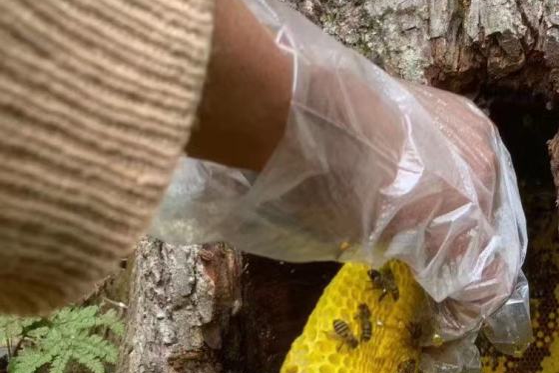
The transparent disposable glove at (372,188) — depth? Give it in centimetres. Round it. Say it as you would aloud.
Forty-six centimetres
